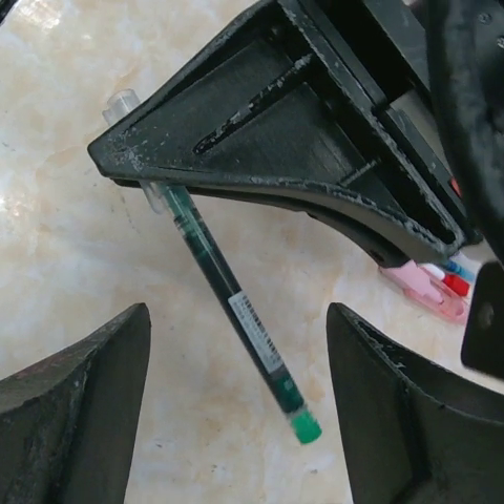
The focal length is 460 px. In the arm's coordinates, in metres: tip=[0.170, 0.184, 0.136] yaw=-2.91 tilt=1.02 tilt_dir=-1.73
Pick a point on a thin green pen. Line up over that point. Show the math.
Thin green pen: pixel (167, 196)
Spot straight below the gripper: (225, 315)
Offset right in the image ~ -0.016 m
Offset up in the image ~ 0.042 m
Image right, in the arm's axes = (cos(yaw), sin(yaw)) = (cos(-2.91), sin(-2.91)) = (-0.973, -0.230)
Image up, in the arm's axes = (-sin(yaw), cos(yaw)) = (0.230, -0.973)
Move = offset right * image right + offset up * image up = -0.016 * (-0.973, -0.230) + 0.042 * (0.230, -0.973) = (0.025, -0.037) m
New position = tip + move = (0.170, 0.184) + (0.025, -0.037) = (0.195, 0.147) m
Length of the move = sqrt(0.025**2 + (-0.037)**2) = 0.045 m
Lined up before the move (within 0.02 m)? 0.045 >= 0.02, so no
